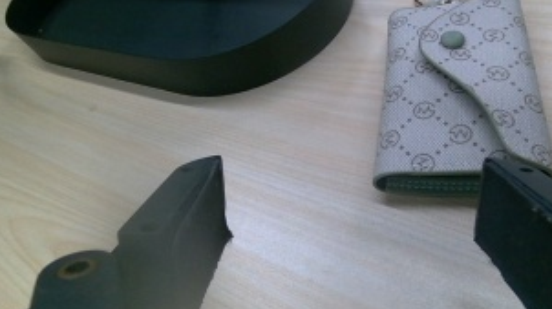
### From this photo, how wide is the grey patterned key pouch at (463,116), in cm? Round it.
6

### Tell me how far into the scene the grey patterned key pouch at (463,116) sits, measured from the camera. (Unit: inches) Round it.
6

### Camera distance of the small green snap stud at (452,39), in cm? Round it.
17

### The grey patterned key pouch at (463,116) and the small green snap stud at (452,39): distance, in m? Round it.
0.04

